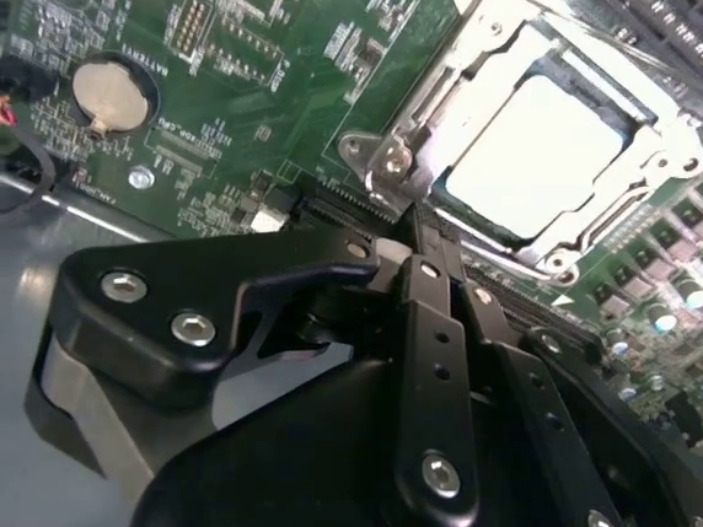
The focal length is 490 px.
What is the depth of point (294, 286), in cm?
9.8
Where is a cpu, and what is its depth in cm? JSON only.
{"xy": [535, 172], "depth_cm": 15.2}
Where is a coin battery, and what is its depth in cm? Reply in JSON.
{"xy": [112, 92], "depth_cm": 13.6}
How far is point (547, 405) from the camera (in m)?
0.09
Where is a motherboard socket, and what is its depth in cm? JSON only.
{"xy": [404, 152], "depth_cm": 14.9}
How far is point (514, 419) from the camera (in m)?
0.09
